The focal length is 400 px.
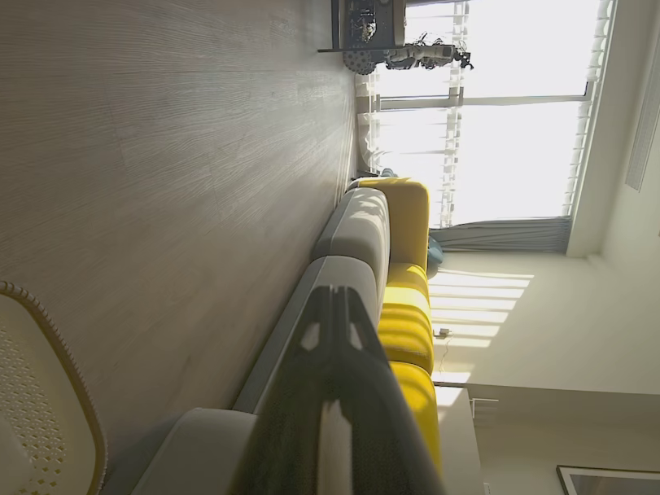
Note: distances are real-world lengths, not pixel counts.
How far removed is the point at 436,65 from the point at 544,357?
7.688 feet

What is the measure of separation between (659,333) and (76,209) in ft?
12.667

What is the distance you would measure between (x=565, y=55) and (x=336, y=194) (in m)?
2.703

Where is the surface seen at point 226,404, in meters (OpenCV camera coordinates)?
(-0.296, 0.449, 1.140)

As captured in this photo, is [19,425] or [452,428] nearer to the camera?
[19,425]

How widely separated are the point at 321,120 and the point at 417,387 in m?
1.538

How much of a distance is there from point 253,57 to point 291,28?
508 millimetres

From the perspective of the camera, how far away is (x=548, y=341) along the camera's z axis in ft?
9.293

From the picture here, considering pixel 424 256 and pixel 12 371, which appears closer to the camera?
pixel 12 371

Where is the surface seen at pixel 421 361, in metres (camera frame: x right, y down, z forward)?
(0.510, 0.641, 2.214)

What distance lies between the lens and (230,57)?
111.9 cm

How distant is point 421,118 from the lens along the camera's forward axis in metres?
3.897

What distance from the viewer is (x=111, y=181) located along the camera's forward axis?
26.65 inches

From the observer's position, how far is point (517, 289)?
3.528 metres

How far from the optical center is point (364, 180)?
325.3 cm

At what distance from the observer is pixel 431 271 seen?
378.2cm

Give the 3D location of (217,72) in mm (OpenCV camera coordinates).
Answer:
(-293, -457, 1043)

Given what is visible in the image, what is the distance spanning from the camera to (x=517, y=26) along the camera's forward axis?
352.3 centimetres

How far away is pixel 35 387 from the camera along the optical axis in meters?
0.410

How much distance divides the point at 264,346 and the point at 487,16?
3629 millimetres

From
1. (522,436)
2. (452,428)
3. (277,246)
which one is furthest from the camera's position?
(522,436)

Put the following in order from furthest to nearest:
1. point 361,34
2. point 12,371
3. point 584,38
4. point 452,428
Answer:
point 584,38 > point 361,34 > point 452,428 > point 12,371

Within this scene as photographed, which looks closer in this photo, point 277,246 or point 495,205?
point 277,246
